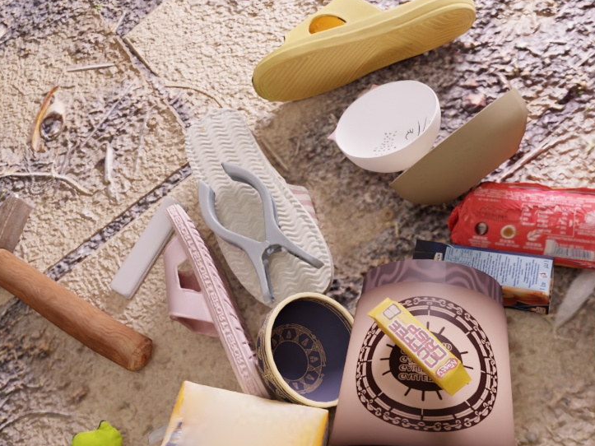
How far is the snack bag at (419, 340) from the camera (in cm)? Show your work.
Opposite edges: (378, 304), (462, 386)
True span across the view ~ 9.4 cm
Span in pixels = sqrt((462 - 378)**2 + (386 - 304)**2) = 117 px
Focal length ~ 760 px
Distance from the camera = focal length * true span / span in pixels = 760 * 9.4 / 117 = 61.1 cm
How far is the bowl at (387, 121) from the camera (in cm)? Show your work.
Opposite edges: (335, 128), (440, 128)
True span across the view ~ 11.3 cm
Span in pixels = 440 - 335 = 105 px
Distance from the camera = focal length * true span / span in pixels = 760 * 11.3 / 105 = 81.8 cm
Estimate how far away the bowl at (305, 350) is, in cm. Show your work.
Opposite edges: (306, 291), (306, 405)
True span across the view ~ 11.3 cm
Span in pixels = 405 - 291 = 114 px
Distance from the camera = focal length * true span / span in pixels = 760 * 11.3 / 114 = 75.3 cm
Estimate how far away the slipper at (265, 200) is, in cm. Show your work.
Opposite edges: (206, 115), (297, 293)
True span across the view ~ 22.5 cm
Span in pixels = sqrt((297 - 206)**2 + (293 - 115)**2) = 200 px
Distance from the camera = focal length * true span / span in pixels = 760 * 22.5 / 200 = 85.5 cm
